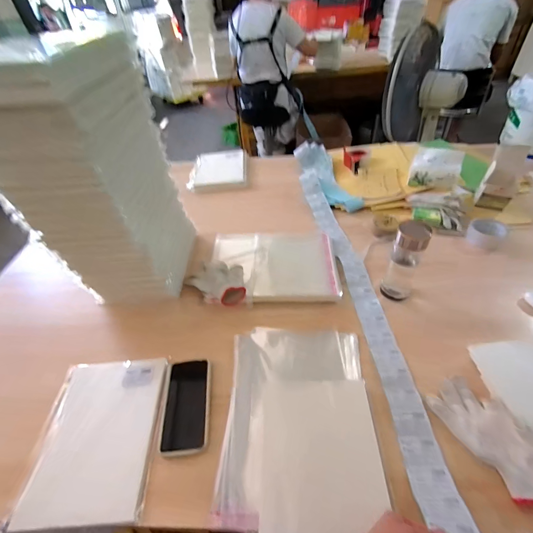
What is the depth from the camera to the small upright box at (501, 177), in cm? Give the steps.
Edge pixels: (518, 145), (489, 209)
Physical span across the line of sight ≈ 20.6 cm
Apparent span = √((518 − 489)² + (209 − 145)²) = 70 px
Focal length ≈ 290 px
Distance = focal length × physical span / apparent span = 290 × 20.6 / 70 = 85.3 cm
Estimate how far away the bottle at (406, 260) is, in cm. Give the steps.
Edge pixels: (418, 220), (392, 300)
Physical span across the line of sight ≈ 18.1 cm
Apparent span = √((418 − 392)² + (300 − 220)²) = 84 px
Distance = focal length × physical span / apparent span = 290 × 18.1 / 84 = 62.5 cm
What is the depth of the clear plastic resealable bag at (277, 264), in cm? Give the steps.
Edge pixels: (213, 260), (335, 260)
Physical span across the line of sight ≈ 31.9 cm
Apparent span = 335 − 213 = 122 px
Distance = focal length × physical span / apparent span = 290 × 31.9 / 122 = 75.8 cm
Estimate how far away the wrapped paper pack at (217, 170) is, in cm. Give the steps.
Edge pixels: (189, 174), (247, 167)
Physical span across the line of sight ≈ 24.0 cm
Apparent span = √((247 − 189)² + (174 − 167)²) = 58 px
Distance = focal length × physical span / apparent span = 290 × 24.0 / 58 = 120.0 cm
